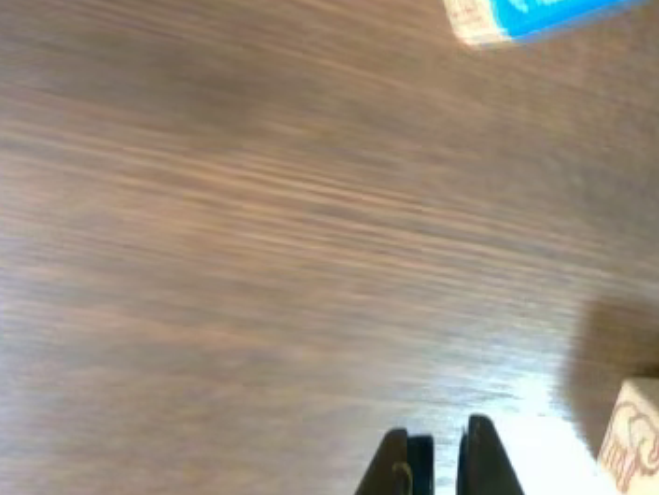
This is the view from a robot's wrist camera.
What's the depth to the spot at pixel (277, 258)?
About 5.7 in
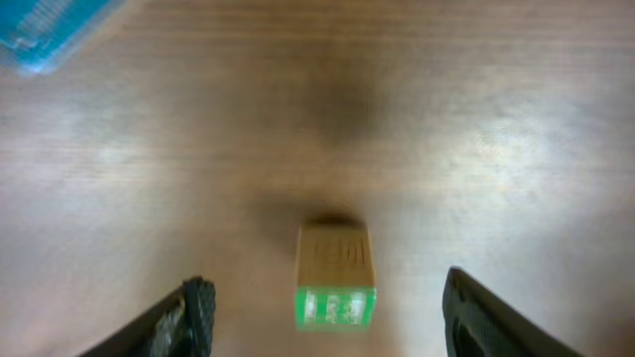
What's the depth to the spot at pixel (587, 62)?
About 3.6 in
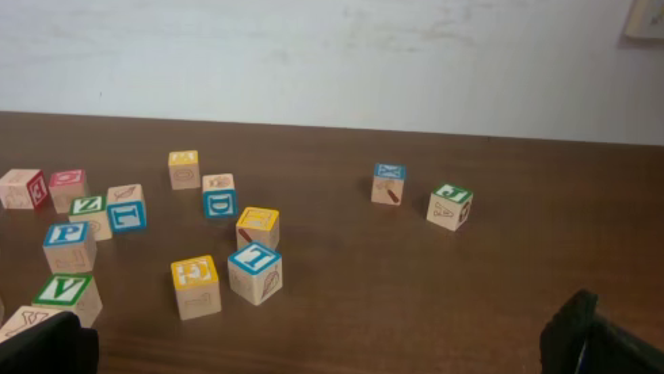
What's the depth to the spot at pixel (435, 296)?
About 13.9 in
